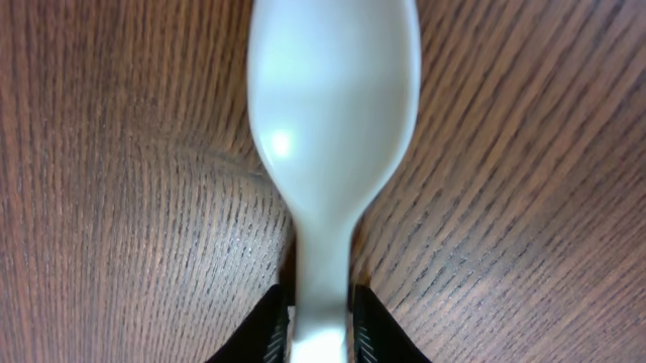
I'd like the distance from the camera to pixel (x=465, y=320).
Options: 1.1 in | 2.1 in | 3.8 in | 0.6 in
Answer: 3.8 in
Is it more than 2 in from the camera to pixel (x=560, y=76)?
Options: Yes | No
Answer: Yes
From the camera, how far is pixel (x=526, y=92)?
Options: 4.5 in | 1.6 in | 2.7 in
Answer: 2.7 in
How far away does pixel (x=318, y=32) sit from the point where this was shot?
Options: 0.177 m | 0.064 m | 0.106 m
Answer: 0.064 m
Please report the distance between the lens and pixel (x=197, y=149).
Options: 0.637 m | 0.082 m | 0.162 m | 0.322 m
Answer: 0.082 m
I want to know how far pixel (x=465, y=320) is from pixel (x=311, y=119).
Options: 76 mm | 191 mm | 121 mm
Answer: 76 mm
